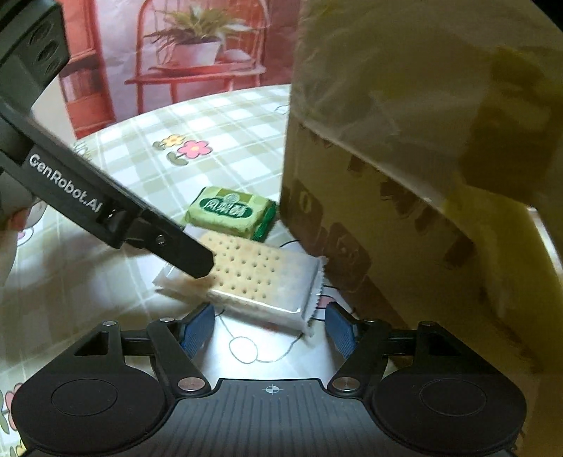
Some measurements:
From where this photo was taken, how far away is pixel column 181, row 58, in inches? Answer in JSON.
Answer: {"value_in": 26.6}
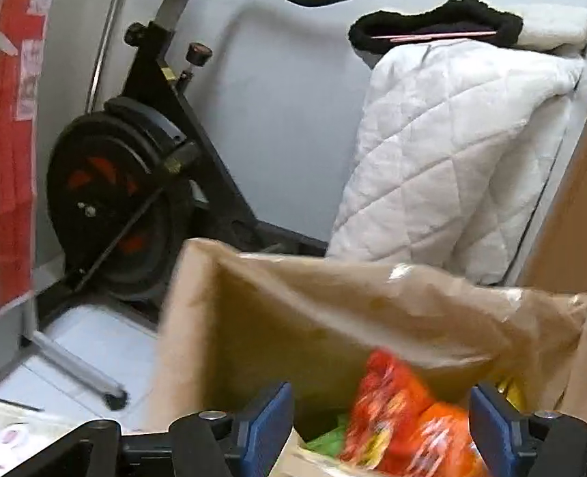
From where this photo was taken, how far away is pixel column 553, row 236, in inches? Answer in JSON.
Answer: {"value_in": 22.6}
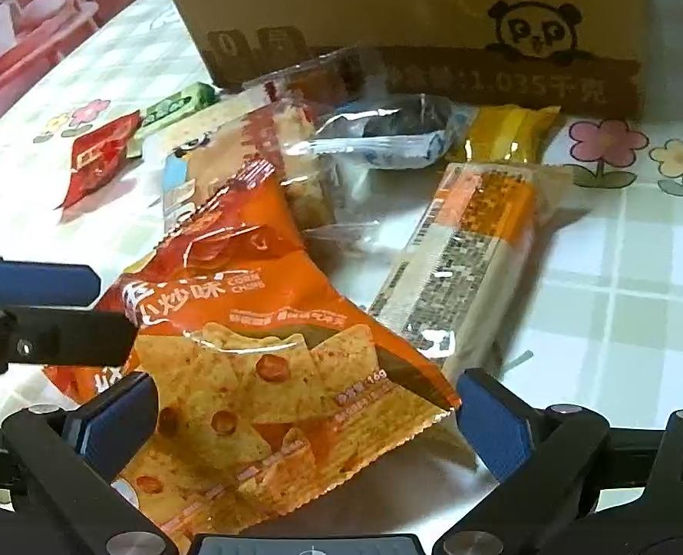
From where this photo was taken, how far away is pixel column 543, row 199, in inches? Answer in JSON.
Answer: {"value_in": 9.3}
